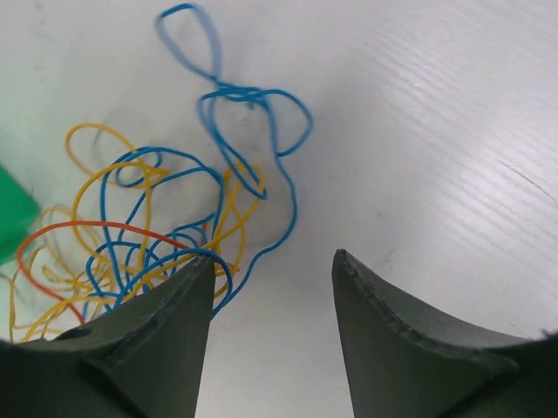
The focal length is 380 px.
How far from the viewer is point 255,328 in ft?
0.683

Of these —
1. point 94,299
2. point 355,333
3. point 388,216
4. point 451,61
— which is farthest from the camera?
point 94,299

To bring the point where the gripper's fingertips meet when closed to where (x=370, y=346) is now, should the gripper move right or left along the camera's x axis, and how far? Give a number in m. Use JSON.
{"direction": "right", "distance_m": 0.026}

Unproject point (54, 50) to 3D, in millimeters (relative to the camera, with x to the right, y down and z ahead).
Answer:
(-115, -81, 188)

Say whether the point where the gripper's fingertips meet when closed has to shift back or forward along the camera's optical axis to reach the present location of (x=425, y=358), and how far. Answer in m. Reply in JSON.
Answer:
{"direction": "back", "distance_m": 0.094}

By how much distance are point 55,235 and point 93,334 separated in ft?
0.578

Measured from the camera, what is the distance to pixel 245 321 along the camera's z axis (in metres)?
0.208

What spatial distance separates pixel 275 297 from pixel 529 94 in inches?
5.96

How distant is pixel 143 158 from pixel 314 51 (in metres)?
0.100

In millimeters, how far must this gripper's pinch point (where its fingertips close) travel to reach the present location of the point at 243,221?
47

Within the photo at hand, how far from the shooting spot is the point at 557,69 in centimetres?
15.4

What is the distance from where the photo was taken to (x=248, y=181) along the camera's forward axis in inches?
7.32

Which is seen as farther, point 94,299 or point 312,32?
point 94,299

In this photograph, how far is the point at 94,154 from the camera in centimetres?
19.8

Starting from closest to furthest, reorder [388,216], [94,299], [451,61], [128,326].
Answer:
[128,326]
[451,61]
[388,216]
[94,299]

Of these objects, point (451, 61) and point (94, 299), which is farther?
point (94, 299)

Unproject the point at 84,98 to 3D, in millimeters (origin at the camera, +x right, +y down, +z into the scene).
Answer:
(-102, -57, 192)

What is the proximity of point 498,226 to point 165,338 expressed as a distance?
6.24 inches

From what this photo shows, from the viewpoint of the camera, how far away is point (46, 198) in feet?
0.690

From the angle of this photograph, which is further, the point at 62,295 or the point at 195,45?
the point at 62,295

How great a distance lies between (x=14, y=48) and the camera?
7.55 inches

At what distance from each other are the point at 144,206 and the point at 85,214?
0.124 ft

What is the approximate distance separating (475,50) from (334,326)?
0.147 meters

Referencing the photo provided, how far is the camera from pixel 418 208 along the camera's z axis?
17.7 cm

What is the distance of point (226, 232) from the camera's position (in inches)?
7.68

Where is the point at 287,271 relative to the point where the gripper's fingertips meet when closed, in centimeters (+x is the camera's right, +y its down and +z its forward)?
(0.8, 1.3, 4.7)

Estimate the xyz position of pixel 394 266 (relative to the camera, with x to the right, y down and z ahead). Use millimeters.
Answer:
(57, 28, 186)
